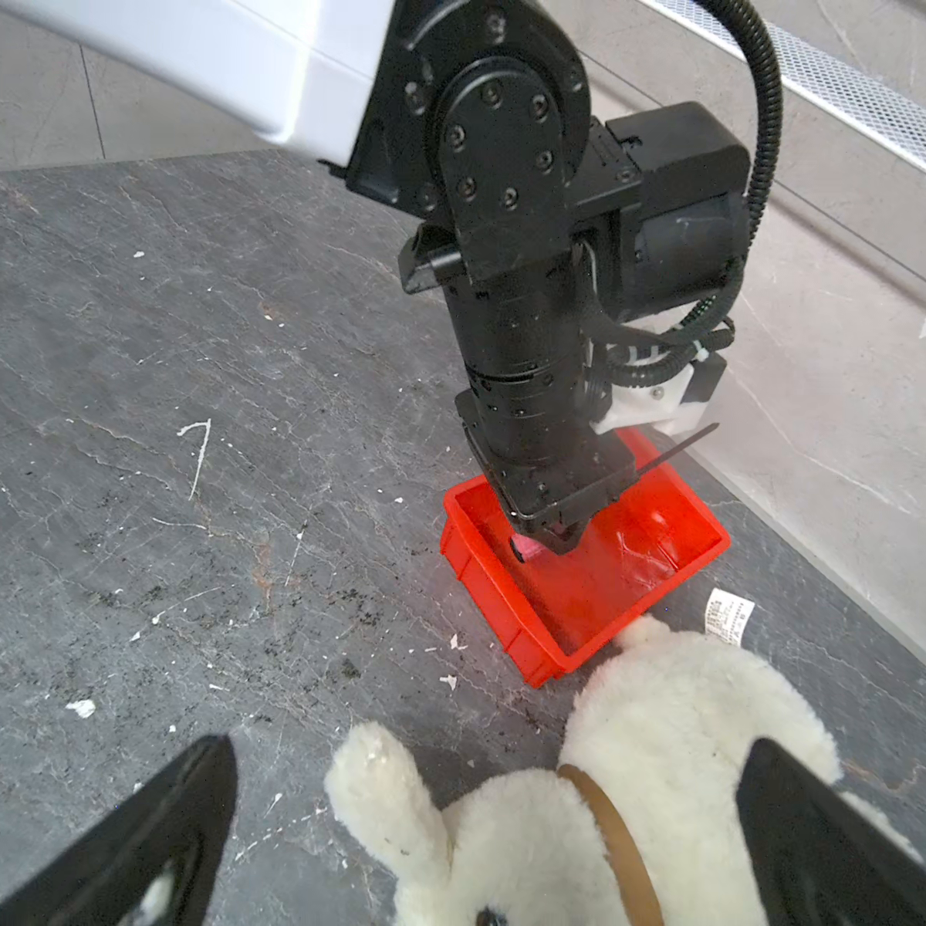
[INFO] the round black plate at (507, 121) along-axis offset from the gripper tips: 10 cm
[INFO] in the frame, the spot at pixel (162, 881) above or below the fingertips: below
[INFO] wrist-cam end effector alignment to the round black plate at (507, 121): right by 0 cm, then up by 10 cm
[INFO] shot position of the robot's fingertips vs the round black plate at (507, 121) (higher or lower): lower
